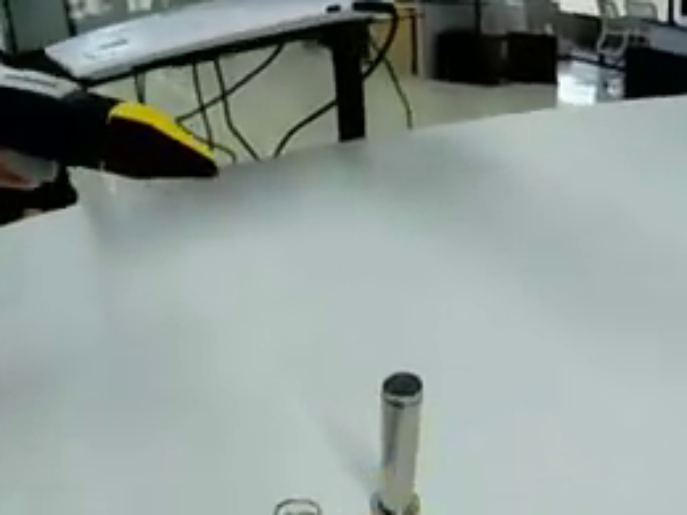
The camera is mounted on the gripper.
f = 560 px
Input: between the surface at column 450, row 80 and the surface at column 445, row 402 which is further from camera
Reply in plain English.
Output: The surface at column 450, row 80 is the farther one.
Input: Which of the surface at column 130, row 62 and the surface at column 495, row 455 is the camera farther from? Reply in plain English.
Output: The surface at column 130, row 62 sits farther back.
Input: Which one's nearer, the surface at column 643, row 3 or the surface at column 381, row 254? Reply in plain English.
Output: That would be the surface at column 381, row 254.
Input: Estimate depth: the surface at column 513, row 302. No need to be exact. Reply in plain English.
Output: That's 291 mm.
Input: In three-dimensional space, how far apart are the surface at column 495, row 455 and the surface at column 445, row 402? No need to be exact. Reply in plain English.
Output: Somewhere around 35 mm.
